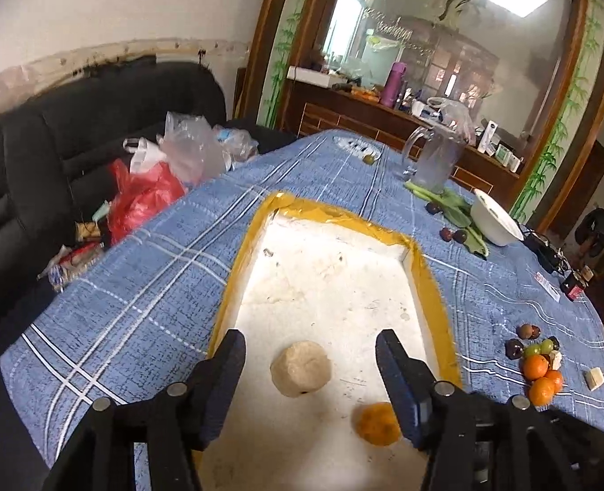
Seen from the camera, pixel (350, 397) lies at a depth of 183 mm.
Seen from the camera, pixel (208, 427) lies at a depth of 65 mm.
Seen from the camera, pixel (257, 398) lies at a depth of 167 mm.
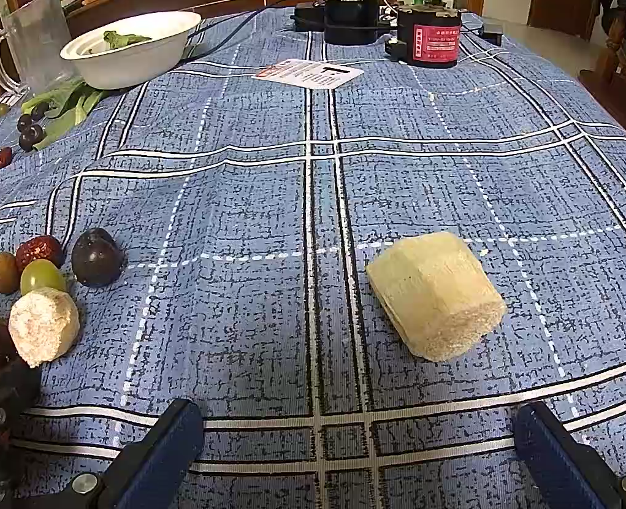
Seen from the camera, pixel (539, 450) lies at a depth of 75 mm.
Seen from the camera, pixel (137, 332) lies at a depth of 134 mm.
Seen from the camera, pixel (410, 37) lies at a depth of 282 mm.
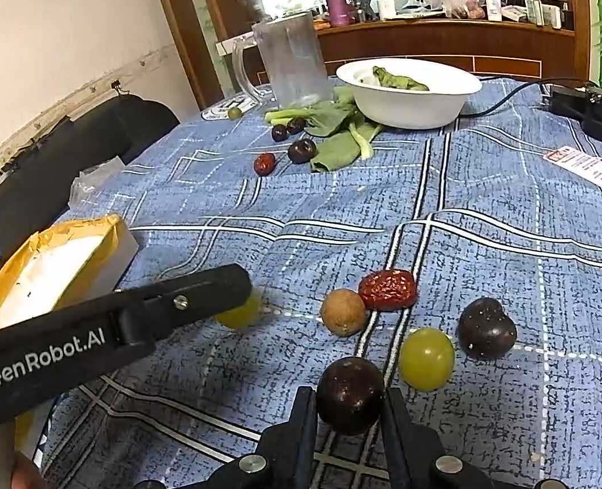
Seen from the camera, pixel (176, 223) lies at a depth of 300 mm.
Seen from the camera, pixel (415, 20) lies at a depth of 811 mm.
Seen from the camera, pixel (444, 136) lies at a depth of 299 mm.
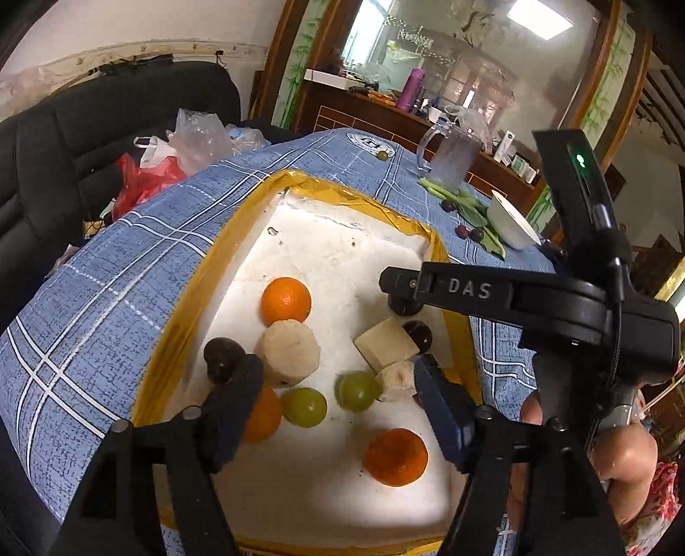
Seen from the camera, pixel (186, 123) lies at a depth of 495 mm.
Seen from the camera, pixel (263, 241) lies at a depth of 232 mm.
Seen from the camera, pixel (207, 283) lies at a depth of 145 mm.
